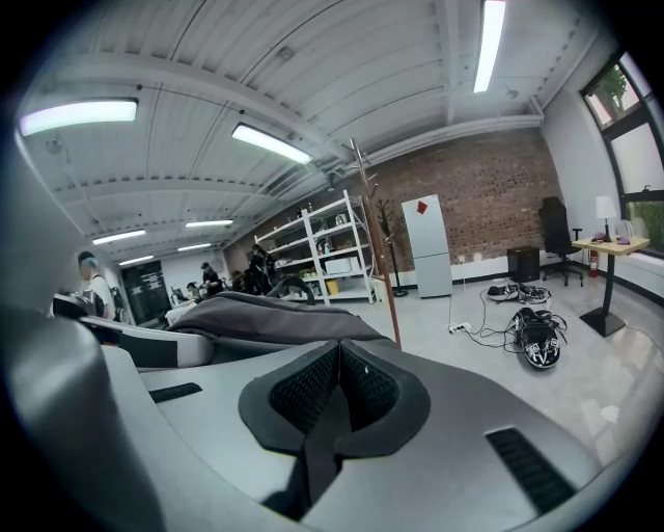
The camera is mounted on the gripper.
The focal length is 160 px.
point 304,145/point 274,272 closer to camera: point 304,145
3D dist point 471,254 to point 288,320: 3.00 m
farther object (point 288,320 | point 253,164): point 253,164
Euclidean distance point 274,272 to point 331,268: 1.21 m
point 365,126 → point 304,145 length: 1.00 m
